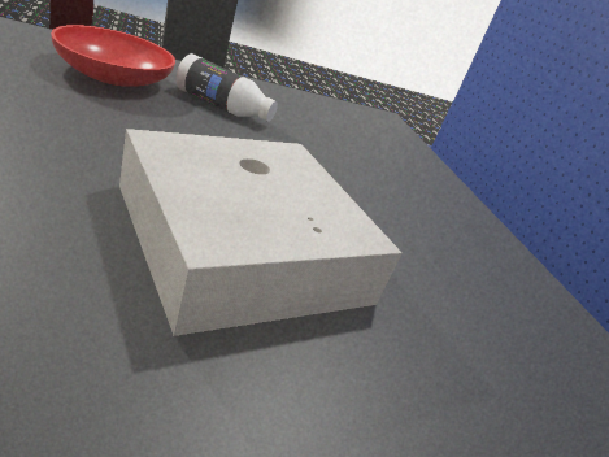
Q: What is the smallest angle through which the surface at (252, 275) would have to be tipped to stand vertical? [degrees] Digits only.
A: 0
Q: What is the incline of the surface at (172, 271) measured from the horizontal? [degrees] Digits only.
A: 90
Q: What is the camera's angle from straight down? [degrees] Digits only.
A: 59
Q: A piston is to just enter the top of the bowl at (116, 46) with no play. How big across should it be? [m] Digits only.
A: 0.142
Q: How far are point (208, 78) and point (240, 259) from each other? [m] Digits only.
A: 0.422
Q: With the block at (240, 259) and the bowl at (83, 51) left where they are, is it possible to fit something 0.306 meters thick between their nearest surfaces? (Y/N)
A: N
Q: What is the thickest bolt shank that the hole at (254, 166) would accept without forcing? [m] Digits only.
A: 0.029
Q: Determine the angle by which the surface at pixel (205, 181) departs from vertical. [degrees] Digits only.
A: 90
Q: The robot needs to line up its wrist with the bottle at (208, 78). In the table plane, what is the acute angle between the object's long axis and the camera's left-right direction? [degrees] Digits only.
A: 23
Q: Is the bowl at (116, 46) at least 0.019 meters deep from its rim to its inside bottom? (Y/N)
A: Y
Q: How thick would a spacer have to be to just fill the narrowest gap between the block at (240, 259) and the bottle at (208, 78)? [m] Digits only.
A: 0.159
